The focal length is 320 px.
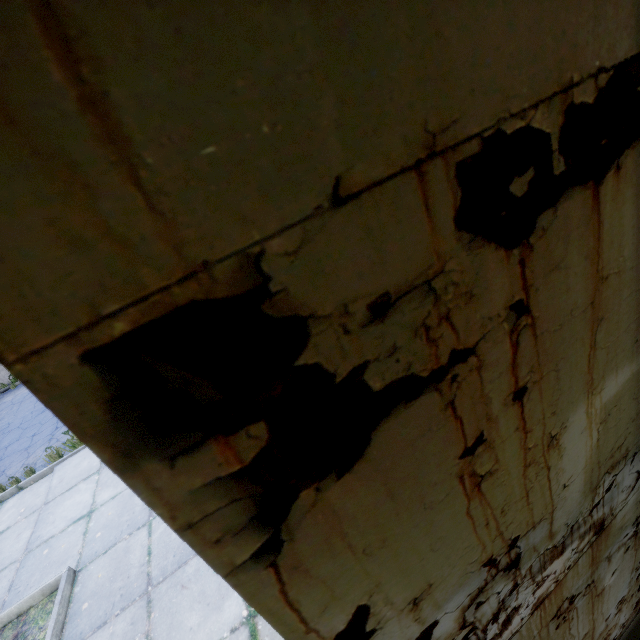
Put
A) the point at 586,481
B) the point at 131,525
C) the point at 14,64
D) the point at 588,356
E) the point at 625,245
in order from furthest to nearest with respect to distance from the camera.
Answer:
the point at 131,525 > the point at 586,481 > the point at 588,356 > the point at 625,245 > the point at 14,64

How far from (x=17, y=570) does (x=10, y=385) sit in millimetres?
12043

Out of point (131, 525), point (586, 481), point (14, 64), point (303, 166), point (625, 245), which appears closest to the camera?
point (14, 64)

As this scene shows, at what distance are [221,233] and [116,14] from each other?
208 millimetres

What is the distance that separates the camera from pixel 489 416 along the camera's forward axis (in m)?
0.73

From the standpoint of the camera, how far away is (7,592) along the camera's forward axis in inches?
170

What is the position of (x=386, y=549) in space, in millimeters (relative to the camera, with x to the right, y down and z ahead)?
(142, 490, 683)

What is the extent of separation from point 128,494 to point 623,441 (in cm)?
615

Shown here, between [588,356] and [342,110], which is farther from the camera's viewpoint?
[588,356]

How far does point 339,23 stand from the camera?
0.38 m

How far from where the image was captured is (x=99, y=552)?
14.1 feet

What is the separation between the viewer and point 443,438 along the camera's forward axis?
673mm

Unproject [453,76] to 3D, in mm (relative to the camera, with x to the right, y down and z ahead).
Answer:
(193, -353, 463)

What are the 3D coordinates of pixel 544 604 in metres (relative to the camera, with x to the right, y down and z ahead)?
(0.86, 1.09, 1.22)

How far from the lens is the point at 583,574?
135cm

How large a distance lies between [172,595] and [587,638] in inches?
146

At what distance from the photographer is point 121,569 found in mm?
3963

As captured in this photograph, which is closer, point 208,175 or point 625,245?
point 208,175

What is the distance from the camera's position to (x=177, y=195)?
349 millimetres

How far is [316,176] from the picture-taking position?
412mm

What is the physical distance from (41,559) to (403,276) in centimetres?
679

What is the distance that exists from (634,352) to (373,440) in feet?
3.23

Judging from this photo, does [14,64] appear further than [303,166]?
No
